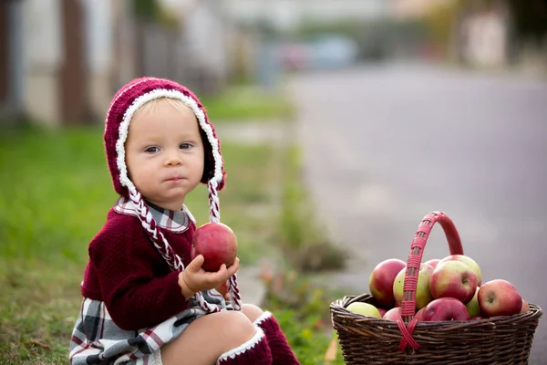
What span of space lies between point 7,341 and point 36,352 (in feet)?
0.81

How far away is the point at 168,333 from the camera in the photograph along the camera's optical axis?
4.85 meters

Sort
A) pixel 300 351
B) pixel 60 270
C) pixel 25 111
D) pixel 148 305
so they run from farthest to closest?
pixel 25 111, pixel 60 270, pixel 300 351, pixel 148 305

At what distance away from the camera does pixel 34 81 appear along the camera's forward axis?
26.1 m

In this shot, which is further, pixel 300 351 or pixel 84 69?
pixel 84 69

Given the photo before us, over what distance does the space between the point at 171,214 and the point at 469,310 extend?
113cm

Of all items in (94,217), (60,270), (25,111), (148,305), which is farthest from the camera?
(25,111)

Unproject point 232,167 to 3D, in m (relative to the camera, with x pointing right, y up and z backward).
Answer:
(-0.49, 0.18, -17.89)

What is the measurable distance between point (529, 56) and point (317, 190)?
5257cm

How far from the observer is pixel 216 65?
161 feet

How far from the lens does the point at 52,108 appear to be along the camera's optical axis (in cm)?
2724

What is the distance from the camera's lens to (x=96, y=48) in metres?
31.4

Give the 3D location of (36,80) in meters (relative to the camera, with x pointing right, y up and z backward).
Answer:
(-4.13, 1.77, -26.21)

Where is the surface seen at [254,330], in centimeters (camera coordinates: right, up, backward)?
(-6, -50, -507)

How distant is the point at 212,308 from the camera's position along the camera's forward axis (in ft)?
16.7

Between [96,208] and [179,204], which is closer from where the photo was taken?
[179,204]

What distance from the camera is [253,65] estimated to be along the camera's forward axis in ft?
230

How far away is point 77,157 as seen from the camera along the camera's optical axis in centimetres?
1944

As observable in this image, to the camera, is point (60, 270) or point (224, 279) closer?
point (224, 279)

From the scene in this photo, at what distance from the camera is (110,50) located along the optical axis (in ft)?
108

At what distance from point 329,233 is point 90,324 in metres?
7.26

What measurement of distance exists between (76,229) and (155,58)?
29.0 meters

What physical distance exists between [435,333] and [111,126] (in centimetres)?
129
